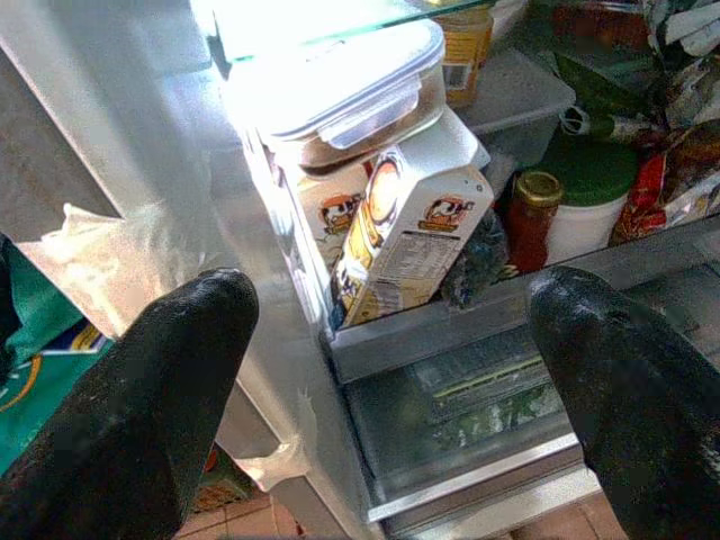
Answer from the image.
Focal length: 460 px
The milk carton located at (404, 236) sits 33.6 cm from the camera.
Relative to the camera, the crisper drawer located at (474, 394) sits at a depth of 46.8 cm.
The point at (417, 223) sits 32.7 cm from the camera.
